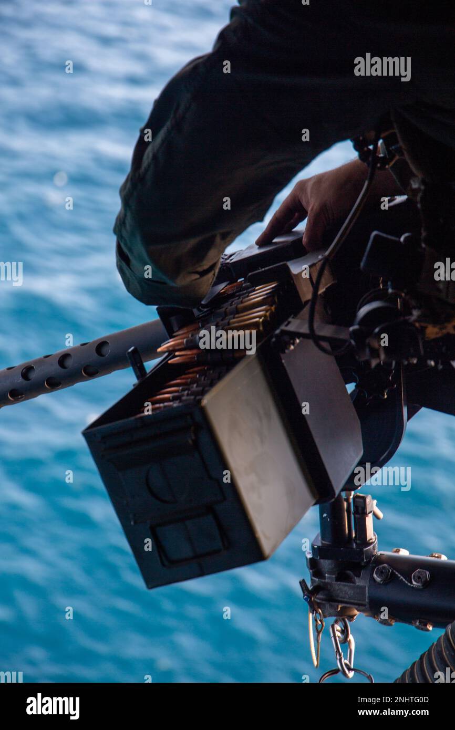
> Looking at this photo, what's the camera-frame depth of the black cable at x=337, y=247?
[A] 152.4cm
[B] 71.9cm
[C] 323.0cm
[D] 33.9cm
[A] 152.4cm
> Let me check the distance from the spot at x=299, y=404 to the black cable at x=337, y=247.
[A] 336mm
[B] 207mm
[B] 207mm
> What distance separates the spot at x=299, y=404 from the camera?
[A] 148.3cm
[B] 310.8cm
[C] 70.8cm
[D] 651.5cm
[A] 148.3cm
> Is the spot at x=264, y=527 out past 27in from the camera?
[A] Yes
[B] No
[A] Yes
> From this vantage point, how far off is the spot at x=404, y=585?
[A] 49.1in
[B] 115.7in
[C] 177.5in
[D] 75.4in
[D] 75.4in
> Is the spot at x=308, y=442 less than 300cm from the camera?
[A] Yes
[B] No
[A] Yes
